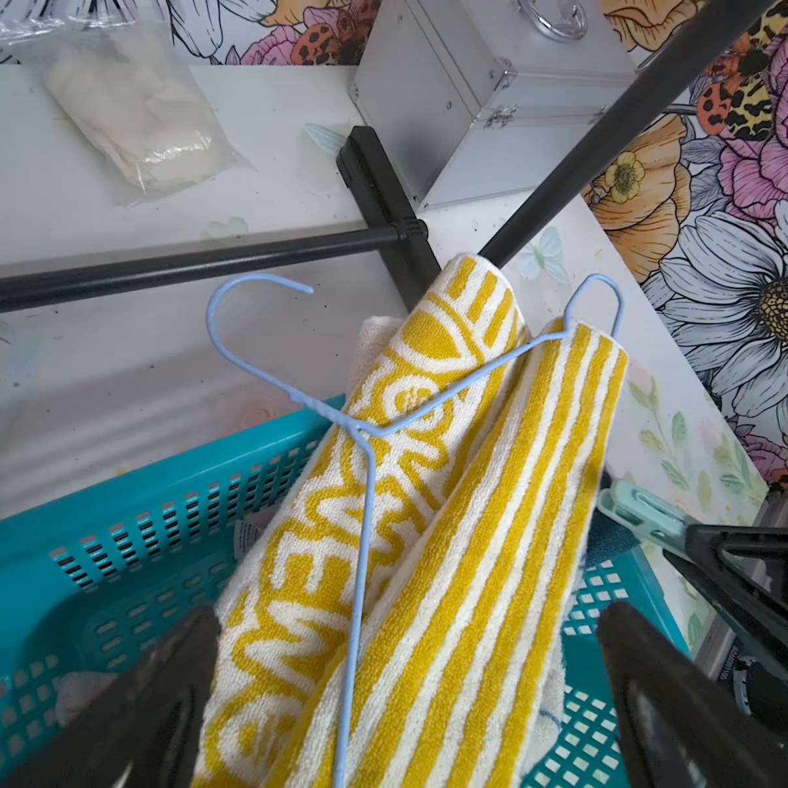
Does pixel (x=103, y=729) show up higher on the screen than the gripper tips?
no
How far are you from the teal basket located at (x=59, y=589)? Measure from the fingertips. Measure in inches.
8.1 in
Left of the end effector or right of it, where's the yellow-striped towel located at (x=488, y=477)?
right
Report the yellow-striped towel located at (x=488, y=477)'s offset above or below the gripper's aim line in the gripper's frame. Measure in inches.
1.9 in down
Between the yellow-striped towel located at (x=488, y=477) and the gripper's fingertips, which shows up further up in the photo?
the yellow-striped towel located at (x=488, y=477)
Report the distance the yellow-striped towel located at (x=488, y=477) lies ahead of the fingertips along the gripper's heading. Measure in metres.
0.111 m
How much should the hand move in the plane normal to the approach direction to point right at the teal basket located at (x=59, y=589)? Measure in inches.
6.6 in left, then 3.5 in down
